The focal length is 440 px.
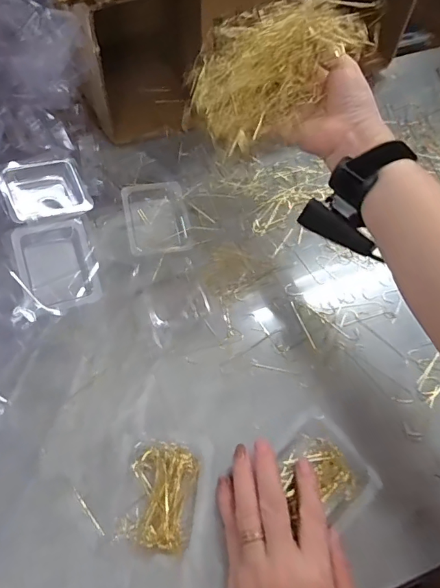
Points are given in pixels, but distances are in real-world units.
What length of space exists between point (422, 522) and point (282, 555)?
5.18 inches

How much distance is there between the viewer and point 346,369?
46.7 cm

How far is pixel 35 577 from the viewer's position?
1.147 ft

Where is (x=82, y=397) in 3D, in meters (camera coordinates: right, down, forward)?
(-0.134, 0.096, 0.428)

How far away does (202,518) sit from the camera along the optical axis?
0.383 m

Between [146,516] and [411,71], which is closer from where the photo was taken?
[146,516]

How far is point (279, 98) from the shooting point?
1.366 feet

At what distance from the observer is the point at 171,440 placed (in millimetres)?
408

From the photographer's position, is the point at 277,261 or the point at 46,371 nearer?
the point at 46,371

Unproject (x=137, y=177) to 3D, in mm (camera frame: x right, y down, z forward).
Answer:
(-113, -159, 568)

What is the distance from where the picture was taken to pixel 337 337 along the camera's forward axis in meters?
0.483

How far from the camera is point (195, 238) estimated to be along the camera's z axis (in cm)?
52.2

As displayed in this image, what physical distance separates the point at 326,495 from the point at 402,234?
21.6 cm

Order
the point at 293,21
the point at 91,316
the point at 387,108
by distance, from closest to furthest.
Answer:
the point at 293,21
the point at 91,316
the point at 387,108

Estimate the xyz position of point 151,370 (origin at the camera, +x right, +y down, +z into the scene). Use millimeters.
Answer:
(-71, 72, 451)

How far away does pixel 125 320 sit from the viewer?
0.477 metres

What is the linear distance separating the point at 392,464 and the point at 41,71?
0.572 metres

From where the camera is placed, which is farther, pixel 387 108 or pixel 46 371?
pixel 387 108

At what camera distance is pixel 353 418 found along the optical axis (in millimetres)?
448

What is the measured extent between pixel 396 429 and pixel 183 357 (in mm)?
198

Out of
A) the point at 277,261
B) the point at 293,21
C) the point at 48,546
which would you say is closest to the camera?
the point at 48,546

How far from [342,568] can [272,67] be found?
41.6 cm

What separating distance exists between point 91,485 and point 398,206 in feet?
1.108
